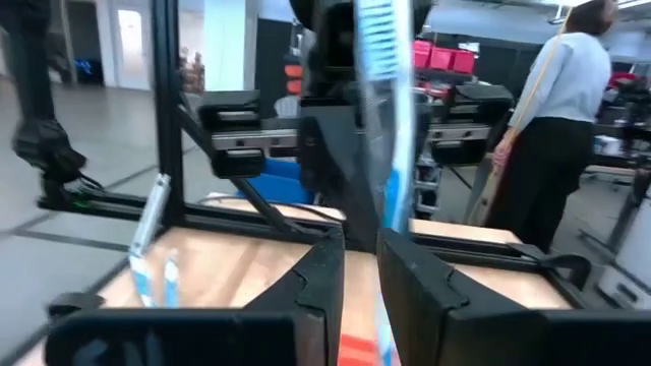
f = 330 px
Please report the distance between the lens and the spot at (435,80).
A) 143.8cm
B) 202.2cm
B)
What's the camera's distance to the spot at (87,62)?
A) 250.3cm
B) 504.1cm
B)
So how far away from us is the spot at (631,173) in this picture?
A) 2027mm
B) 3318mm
A)
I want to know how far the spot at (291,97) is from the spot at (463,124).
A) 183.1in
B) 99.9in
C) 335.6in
B)
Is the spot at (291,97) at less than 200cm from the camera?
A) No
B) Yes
A)
